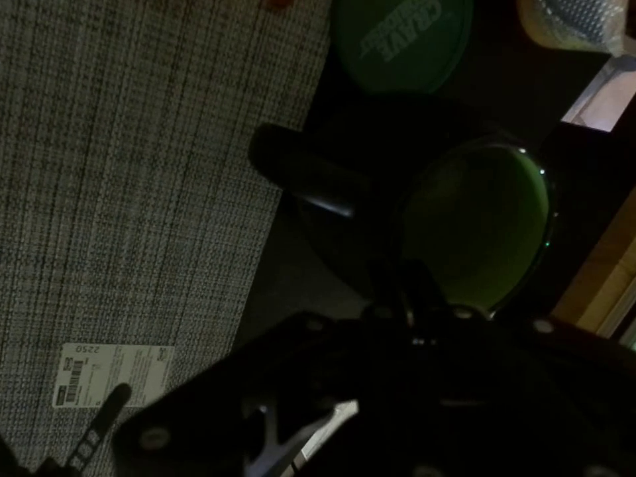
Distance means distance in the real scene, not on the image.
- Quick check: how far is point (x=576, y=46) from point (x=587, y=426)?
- 268 mm
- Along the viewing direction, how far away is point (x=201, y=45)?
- 232 mm
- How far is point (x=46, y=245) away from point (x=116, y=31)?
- 108 mm
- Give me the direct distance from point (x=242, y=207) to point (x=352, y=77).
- 93 mm
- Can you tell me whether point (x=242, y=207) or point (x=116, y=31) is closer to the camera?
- Point (x=116, y=31)
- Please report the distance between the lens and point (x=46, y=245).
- 238 mm
